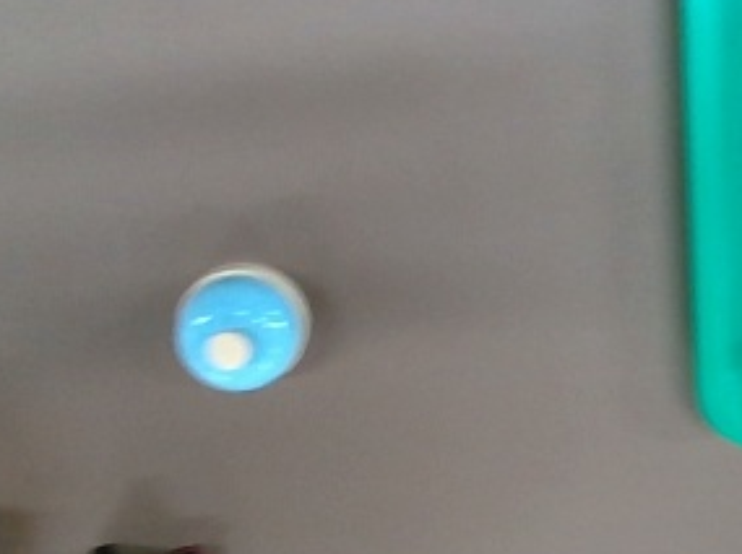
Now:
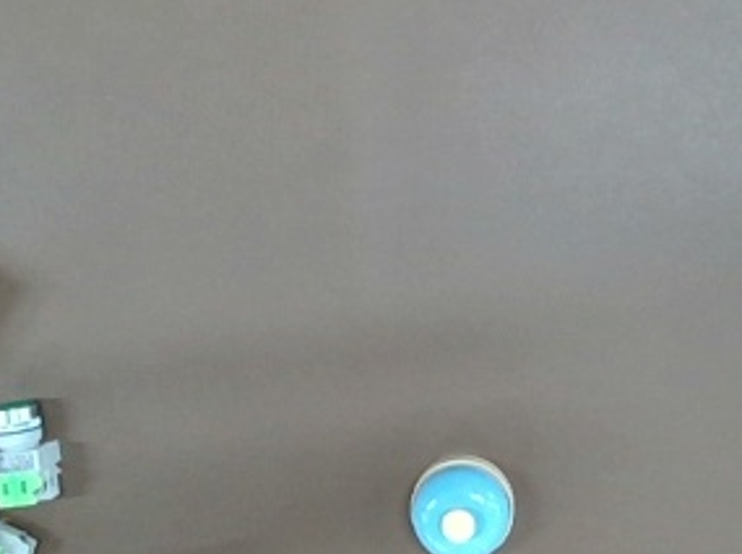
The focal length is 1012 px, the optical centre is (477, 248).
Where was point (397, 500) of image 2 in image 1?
[163, 318]
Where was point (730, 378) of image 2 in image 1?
[567, 171]
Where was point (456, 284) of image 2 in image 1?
[223, 51]
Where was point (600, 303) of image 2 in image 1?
[406, 75]
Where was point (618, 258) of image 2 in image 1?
[429, 19]
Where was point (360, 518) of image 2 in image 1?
[122, 337]
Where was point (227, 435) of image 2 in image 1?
out of view
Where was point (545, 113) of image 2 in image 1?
out of view
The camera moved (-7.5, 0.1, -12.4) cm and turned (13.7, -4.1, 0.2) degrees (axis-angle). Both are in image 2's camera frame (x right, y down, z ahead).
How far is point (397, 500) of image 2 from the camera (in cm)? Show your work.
Match in image 1: (163, 318)
Lens distortion: small
Corrected for the turn = (163, 318) rotated by (-13.7, 4.1, -0.2) degrees = (229, 567)
Parallax in x = 229 − 397 = -168 px
Pixels from centre = 229 − 477 = -248 px
Depth = (focal length × move right − pixels from centre × move ahead) ÷ parallax = (1012 × (-7.5) − (-248) × (-12.4)) ÷ (-168) = (-7590 − 3075.2) ÷ (-168) = -10665.2 ÷ (-168) = 63.5 cm
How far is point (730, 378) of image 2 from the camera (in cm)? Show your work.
Match in image 1: (567, 171)
Lens distortion: small
Corrected for the turn = (567, 171) rotated by (-13.7, 4.1, -0.2) degrees = (642, 415)
Parallax in x = 642 − 730 = -88 px
Pixels from centre = 642 − 477 = 165 px
Depth = (focal length × move right − pixels from centre × move ahead) ÷ parallax = (1012 × (-7.5) − 165 × (-12.4)) ÷ (-88) = (-7590 − (-2046)) ÷ (-88) = -5544 ÷ (-88) = 63.0 cm
